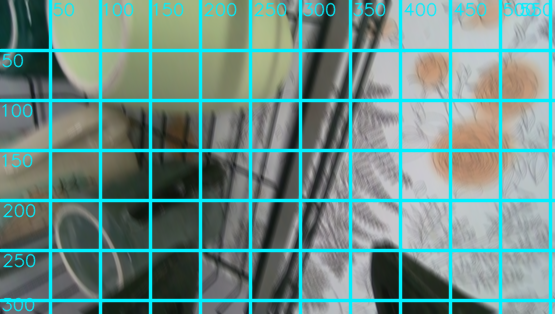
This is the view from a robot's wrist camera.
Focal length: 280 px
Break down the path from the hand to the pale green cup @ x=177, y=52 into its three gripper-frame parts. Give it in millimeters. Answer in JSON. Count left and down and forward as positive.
{"left_mm": 44, "down_mm": -61, "forward_mm": 50}
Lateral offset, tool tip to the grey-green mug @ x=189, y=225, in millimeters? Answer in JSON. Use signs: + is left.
{"left_mm": 68}
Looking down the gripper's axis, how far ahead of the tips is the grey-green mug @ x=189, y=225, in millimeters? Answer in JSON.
{"value_mm": 93}
